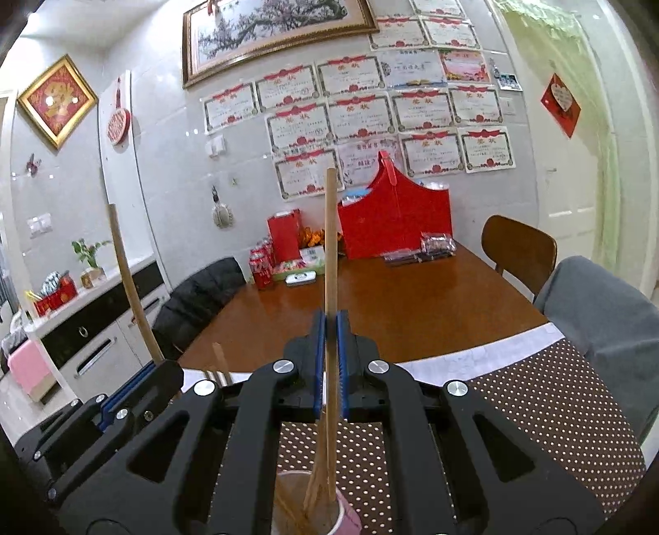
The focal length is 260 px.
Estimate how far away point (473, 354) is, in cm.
35.2
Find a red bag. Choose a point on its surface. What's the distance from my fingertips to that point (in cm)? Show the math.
Where the fingertips would meet: pixel (333, 323), depth ≈ 12.9 cm
Red bag: pixel (390, 219), depth ≈ 86.3 cm
Ahead = object depth - fingertip depth = 86.3 - 12.9 = 73.4 cm
Right of the fingertips ≈ 20.5 cm
Down from the fingertips ≈ -15.4 cm
Total distance = sqrt(ahead^2 + right^2 + down^2) = sqrt(73.4^2 + 20.5^2 + (-15.4)^2) = 77.7 cm
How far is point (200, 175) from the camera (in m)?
1.06
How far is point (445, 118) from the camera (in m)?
0.89
